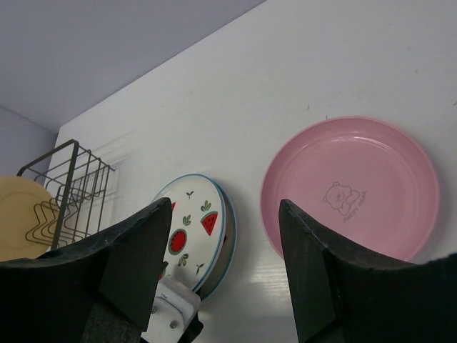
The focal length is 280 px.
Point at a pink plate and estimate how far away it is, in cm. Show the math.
Location: (353, 171)
Edges: (262, 184), (439, 191)
Size in the image = √((439 - 262)² + (191 - 184)²) = 177 px
True size ≈ 19.9 cm
Distance = focal length × true size / size in the image = 280 × 19.9 / 177 = 31.5 cm
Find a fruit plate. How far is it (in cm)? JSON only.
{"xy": [197, 231], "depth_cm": 41.4}
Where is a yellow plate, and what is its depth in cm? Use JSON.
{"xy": [29, 214], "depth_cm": 59.7}
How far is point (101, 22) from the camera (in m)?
0.607
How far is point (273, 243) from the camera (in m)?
0.352
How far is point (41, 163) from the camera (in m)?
0.882
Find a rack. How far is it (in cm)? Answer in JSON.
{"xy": [58, 231], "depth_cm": 47.8}
